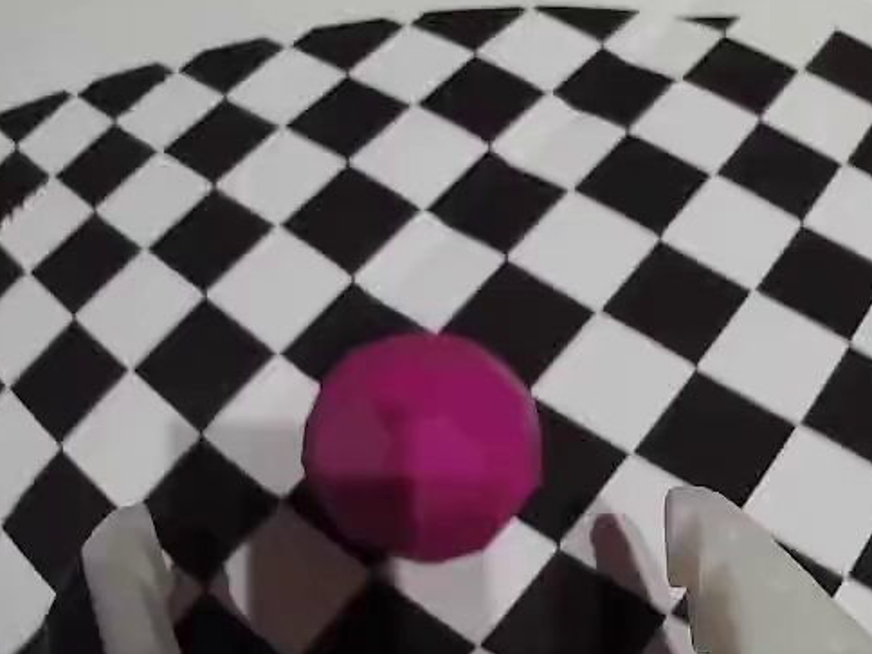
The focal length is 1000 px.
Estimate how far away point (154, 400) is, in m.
0.161
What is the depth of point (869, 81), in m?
0.209
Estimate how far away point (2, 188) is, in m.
0.190
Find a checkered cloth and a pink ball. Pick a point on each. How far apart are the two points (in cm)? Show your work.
Checkered cloth: at (768, 256), depth ≈ 18.1 cm
Pink ball: at (424, 436), depth ≈ 12.6 cm
Offset in the image plane ≈ 6.2 cm
Depth offset = 18.1 − 12.6 = 5.5 cm
Straight-line distance = √(offset in the image plane² + depth offset²) = √(6.2² + 5.5²) = 8.3 cm
